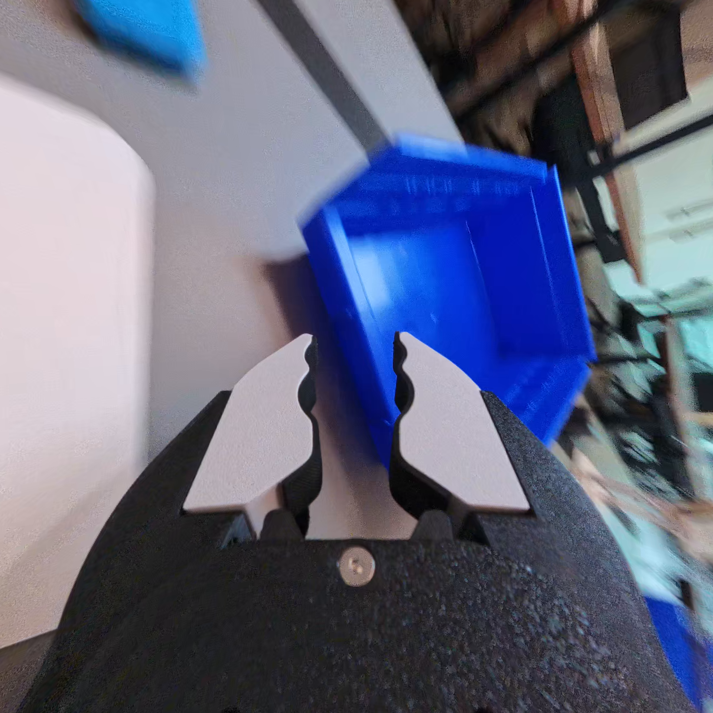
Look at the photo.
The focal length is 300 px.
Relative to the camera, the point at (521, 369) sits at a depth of 35 centimetres.
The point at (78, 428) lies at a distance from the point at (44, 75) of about 16 centimetres.
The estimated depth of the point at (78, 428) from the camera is 14 centimetres.
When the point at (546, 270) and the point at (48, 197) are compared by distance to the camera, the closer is the point at (48, 197).
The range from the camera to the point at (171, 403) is 16 centimetres.
